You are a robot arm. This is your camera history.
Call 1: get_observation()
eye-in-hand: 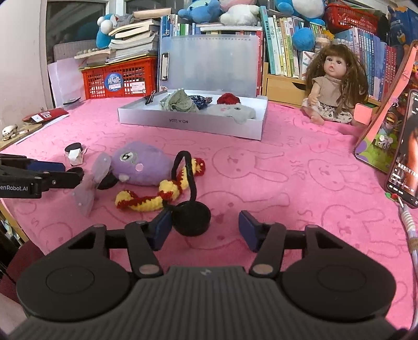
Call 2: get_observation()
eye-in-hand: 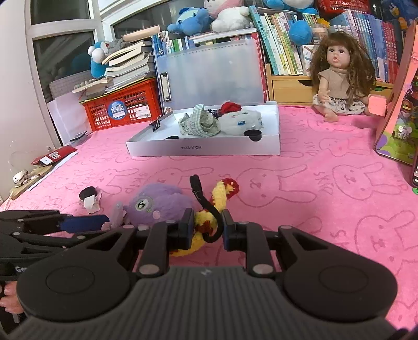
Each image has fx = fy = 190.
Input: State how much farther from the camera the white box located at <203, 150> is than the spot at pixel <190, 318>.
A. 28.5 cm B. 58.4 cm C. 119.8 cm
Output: A
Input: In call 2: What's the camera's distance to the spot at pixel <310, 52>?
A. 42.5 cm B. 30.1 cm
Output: A
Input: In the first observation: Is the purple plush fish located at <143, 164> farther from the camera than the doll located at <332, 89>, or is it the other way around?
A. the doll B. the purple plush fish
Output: A
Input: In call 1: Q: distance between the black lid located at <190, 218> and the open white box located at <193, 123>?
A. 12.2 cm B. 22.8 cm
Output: B
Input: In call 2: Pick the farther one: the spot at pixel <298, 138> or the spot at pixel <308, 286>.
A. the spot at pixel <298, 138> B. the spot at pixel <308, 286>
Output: A
